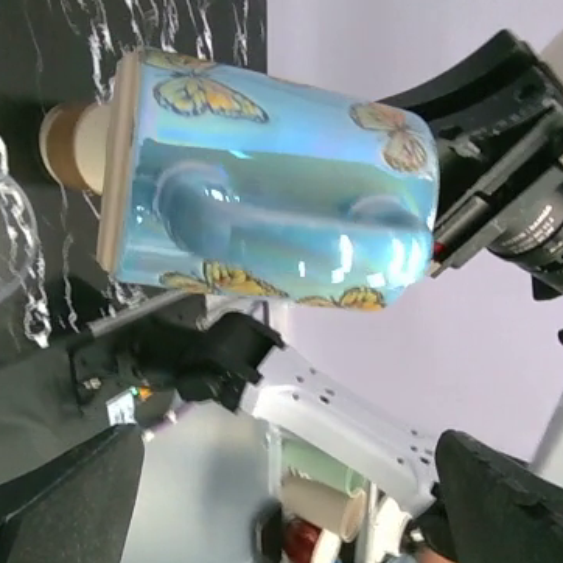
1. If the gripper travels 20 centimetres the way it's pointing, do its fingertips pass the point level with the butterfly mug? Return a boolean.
True
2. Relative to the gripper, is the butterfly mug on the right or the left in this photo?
Left.
